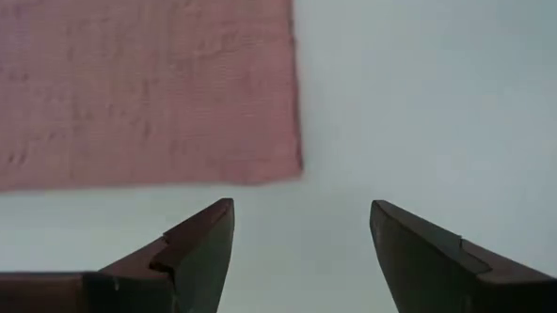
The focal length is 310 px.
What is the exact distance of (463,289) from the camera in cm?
6.1

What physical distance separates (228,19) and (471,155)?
16.1 centimetres

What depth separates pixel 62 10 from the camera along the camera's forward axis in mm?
171

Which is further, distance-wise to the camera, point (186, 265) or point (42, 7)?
point (42, 7)

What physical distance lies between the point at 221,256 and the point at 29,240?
6.53 inches

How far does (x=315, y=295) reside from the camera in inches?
7.16

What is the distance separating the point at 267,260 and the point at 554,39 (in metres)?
0.206

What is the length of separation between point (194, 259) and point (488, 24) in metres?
0.199

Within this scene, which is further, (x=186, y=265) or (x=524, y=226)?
(x=524, y=226)

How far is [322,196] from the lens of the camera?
0.178 metres

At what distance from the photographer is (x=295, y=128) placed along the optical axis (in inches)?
6.92

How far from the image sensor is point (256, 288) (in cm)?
18.2

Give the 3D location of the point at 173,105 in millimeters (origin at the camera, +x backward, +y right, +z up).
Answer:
(-175, -61, 29)

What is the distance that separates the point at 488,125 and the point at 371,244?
0.097 metres

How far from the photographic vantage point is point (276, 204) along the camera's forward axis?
178 millimetres

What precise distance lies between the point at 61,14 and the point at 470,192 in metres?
0.258

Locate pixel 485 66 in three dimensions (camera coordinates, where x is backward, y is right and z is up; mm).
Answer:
(-174, 117, 51)

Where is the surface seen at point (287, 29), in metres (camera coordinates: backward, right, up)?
(-0.173, 0.005, 0.072)

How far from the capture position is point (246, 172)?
177 mm

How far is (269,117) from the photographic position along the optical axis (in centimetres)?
17.6
